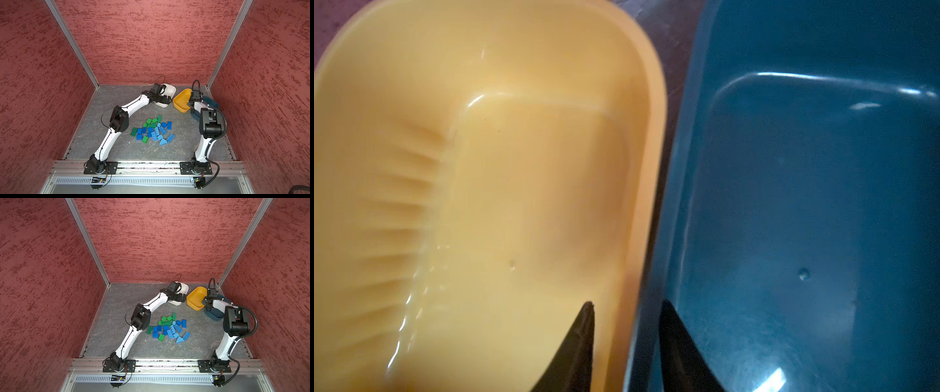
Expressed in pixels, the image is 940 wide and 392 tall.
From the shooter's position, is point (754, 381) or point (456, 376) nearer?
point (754, 381)

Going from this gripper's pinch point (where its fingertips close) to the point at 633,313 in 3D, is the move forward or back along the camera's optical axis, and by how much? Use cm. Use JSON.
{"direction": "back", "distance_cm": 2.7}

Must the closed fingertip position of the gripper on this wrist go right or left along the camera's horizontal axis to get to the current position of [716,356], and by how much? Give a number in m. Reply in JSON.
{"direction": "right", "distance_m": 0.053}

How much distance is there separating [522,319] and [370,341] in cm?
9.1

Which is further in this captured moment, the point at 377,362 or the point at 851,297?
the point at 377,362

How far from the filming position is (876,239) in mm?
117

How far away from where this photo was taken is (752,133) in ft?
0.43

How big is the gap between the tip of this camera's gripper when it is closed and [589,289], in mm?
47

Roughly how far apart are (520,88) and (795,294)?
20.5 cm

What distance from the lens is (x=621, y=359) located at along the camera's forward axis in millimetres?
65

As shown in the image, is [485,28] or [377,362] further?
[377,362]

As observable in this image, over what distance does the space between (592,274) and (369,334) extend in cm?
13.8

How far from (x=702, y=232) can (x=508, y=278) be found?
12.5 centimetres

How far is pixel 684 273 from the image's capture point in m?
0.13

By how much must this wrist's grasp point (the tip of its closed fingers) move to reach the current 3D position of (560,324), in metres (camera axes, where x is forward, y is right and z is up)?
(0.041, -0.037, -0.027)

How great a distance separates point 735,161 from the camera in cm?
13.2

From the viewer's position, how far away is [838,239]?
120 millimetres

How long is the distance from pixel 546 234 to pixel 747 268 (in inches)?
4.84

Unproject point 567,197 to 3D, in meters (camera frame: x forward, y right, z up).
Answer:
(0.143, -0.036, -0.004)

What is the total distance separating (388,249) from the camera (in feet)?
0.44

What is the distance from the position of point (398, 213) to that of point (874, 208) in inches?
10.82

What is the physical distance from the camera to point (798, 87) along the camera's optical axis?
131 mm

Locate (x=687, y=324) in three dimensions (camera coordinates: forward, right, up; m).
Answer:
(0.127, 0.037, -0.073)

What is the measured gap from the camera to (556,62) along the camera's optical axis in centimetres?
12.2

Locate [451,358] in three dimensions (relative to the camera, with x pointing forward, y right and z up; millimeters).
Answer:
(140, -109, -101)
